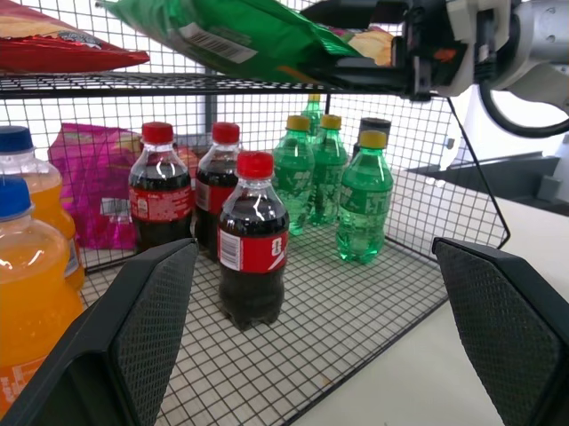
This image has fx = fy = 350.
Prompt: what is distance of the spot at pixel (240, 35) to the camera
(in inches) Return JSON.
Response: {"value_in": 8.1}

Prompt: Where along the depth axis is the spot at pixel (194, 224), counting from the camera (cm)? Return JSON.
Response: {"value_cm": 40.4}

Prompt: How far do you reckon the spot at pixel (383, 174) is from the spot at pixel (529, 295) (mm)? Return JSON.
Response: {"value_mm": 336}

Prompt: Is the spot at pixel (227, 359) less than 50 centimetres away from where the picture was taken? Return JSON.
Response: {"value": true}

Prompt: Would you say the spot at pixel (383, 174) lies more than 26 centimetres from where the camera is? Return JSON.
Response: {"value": true}

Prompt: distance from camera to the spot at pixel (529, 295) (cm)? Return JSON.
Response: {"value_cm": 6.7}

